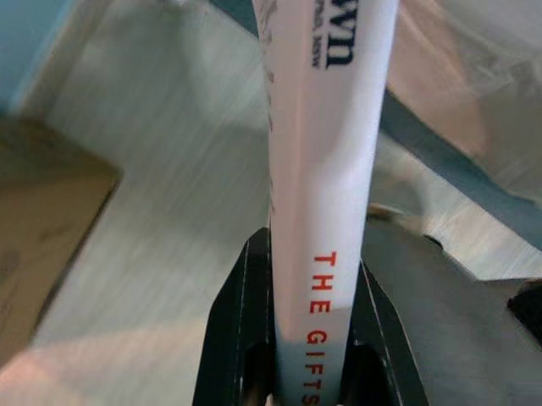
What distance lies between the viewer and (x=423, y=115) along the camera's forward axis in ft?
1.234

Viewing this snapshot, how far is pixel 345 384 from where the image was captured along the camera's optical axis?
0.222ft

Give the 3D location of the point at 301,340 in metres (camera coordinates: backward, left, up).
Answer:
(-0.061, -0.005, -0.025)

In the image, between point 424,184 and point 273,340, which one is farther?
point 424,184

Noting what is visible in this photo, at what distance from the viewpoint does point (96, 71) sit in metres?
0.656

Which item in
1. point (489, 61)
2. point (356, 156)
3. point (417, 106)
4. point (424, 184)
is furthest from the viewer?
point (424, 184)

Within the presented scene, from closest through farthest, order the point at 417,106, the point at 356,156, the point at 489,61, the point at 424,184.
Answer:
1. the point at 356,156
2. the point at 489,61
3. the point at 417,106
4. the point at 424,184

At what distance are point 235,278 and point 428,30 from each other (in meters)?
0.299

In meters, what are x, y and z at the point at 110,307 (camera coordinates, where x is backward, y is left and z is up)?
(-0.679, 0.324, -0.211)

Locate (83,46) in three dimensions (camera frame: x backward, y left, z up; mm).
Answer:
(-616, 343, 279)

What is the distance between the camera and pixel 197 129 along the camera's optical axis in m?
0.669

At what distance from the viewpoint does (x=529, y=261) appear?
0.664m

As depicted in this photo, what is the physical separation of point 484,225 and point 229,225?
492 millimetres

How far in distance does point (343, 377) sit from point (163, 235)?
2.126 feet

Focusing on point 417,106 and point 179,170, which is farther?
point 179,170

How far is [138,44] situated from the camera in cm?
66.0

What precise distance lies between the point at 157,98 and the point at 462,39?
0.547 m

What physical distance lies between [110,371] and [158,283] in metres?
0.212

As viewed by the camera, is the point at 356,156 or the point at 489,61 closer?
the point at 356,156

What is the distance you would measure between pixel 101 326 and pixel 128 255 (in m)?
0.156

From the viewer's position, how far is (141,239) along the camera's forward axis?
672 millimetres

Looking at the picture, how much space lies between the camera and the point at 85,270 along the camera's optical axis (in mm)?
674

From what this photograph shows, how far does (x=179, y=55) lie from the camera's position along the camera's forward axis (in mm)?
656
